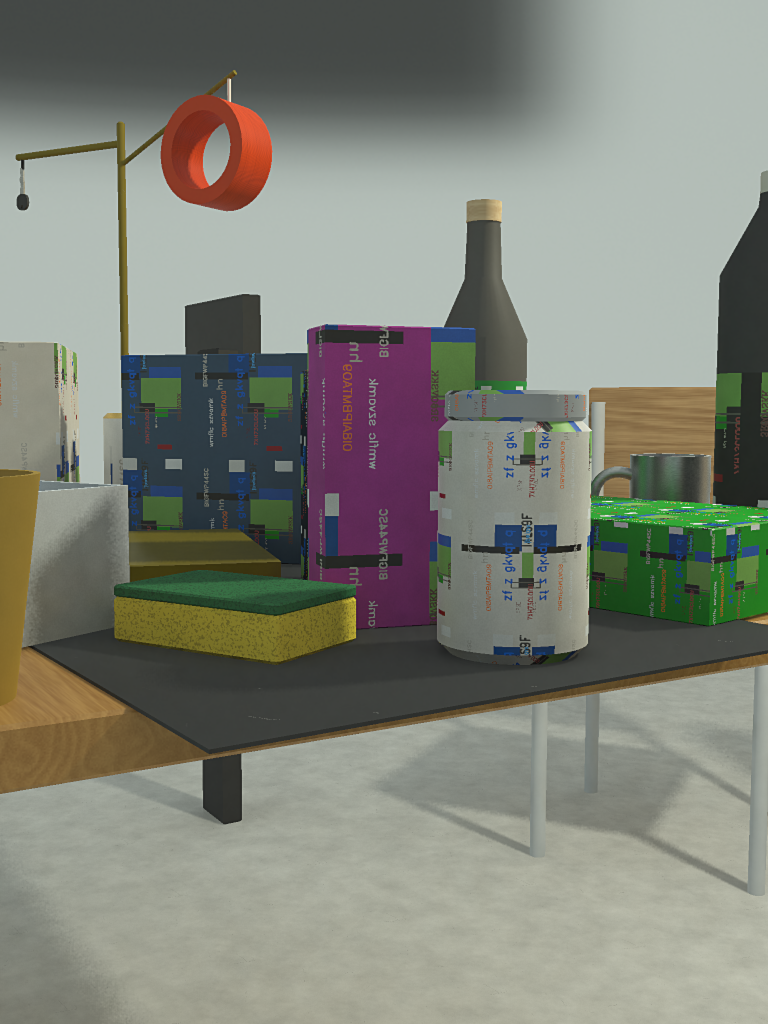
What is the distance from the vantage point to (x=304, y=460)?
2.640 ft

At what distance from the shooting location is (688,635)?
63.1 centimetres

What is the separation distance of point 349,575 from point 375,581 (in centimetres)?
1.6

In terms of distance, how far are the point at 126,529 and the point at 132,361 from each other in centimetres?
32.3

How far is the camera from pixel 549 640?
553 mm

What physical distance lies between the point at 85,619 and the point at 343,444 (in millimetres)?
173

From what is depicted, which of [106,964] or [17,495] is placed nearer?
[17,495]

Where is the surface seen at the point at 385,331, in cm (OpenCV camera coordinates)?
(0.1, -10.1, 63.4)

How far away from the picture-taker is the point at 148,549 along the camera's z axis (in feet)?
2.576

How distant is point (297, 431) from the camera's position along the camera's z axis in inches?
35.53

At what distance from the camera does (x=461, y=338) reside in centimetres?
64.8

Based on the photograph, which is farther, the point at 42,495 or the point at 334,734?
the point at 42,495

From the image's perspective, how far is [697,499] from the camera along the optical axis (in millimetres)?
955

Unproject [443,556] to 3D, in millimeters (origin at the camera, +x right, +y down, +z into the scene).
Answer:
(30, 22, 572)

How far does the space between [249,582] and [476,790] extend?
1.891 metres

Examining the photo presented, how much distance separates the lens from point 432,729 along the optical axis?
9.395 feet
